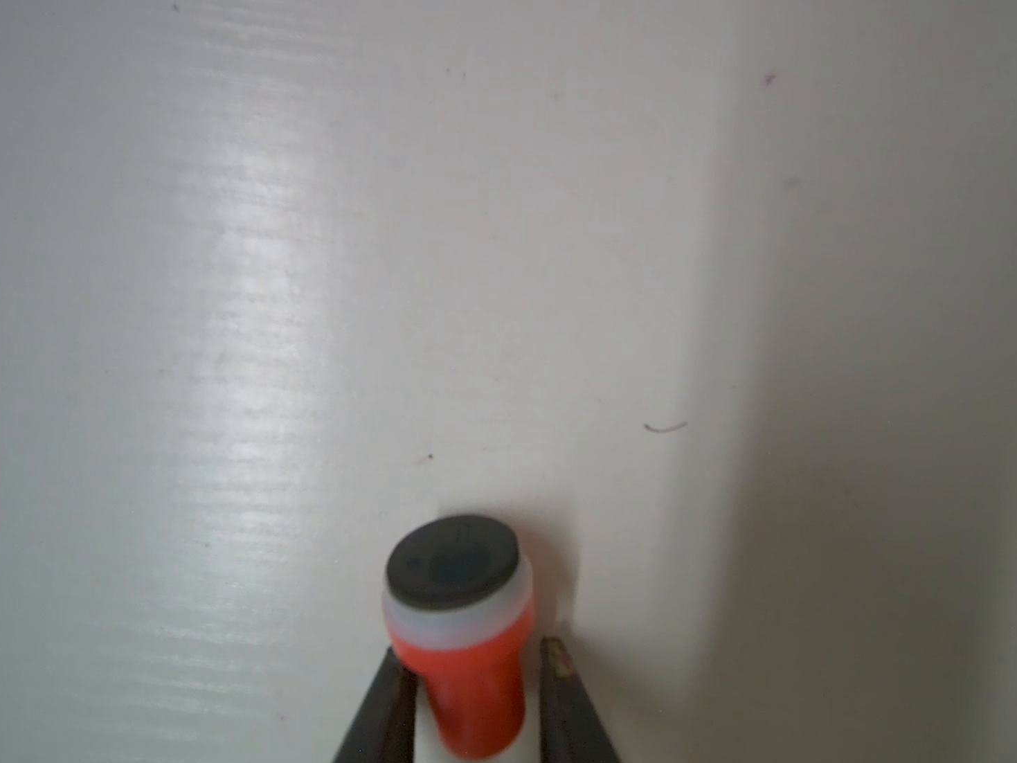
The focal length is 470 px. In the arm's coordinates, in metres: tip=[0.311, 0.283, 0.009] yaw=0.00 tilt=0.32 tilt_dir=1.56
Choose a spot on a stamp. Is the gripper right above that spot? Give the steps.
Stamp: at (466, 692)
Going straight down, the gripper lands at: (480, 672)
Error right in the image ≈ -0.003 m
Error up in the image ≈ 0.007 m (as if seen from straight overhead; perspective puts the point's pixel below the landing spot)
Image right, in the arm's axes = (cos(yaw), sin(yaw)) = (cos(0.00), sin(0.00)) = (1.000, 0.000)
Image up, in the arm's axes = (-sin(yaw), cos(yaw)) = (0.000, 1.000)
Move = error right × image right + error up × image up = -0.003 × (1.000, 0.000) + 0.007 × (0.000, 1.000) = (-0.003, 0.007) m
Goal = tip + move = (0.311, 0.283) + (-0.003, 0.007) = (0.308, 0.290) m
Length of the move = √((-0.003)² + 0.007²) = 0.008 m
Lined up (within 0.02 m)? 0.008 < 0.02, so yes
